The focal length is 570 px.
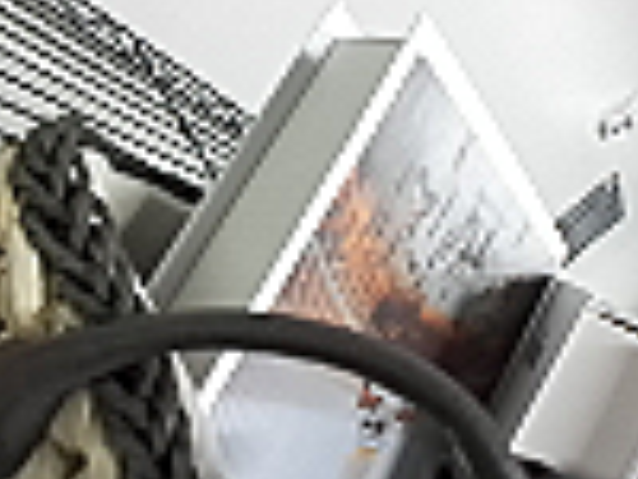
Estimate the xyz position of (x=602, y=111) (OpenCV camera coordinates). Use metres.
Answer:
(0.672, -0.303, 1.295)

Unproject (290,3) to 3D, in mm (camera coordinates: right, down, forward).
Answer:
(-34, -285, 690)

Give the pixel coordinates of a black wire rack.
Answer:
[35, 47]

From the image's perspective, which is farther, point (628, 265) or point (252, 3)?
point (628, 265)

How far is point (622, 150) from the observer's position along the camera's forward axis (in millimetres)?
1517

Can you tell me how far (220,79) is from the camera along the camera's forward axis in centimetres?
72.3

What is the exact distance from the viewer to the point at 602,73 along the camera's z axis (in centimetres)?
116.7

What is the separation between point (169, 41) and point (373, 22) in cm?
28.3

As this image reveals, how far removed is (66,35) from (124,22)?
0.298ft

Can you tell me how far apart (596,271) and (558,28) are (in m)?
1.586

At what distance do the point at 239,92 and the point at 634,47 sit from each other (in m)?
0.907

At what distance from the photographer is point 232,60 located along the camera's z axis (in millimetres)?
710

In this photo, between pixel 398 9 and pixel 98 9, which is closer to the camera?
pixel 98 9

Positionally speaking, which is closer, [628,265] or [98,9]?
[98,9]

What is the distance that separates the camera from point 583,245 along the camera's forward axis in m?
1.944

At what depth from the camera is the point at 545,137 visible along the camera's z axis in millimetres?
1241

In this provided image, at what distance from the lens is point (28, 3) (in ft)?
1.668

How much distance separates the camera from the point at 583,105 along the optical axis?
4.023 ft
